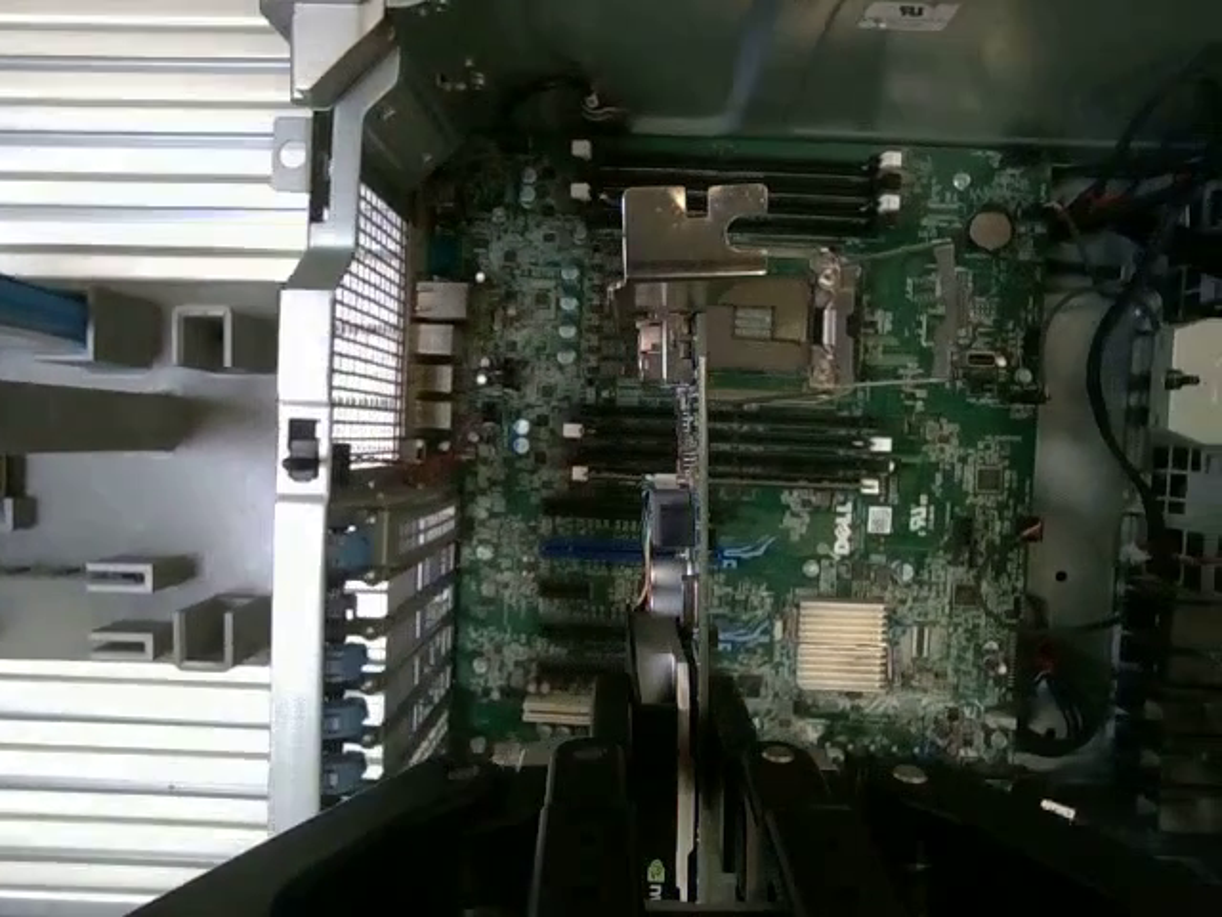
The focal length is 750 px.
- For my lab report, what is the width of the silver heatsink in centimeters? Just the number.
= 4.3
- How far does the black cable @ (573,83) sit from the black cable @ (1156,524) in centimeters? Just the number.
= 33.3
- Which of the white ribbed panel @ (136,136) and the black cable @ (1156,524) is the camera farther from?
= white ribbed panel
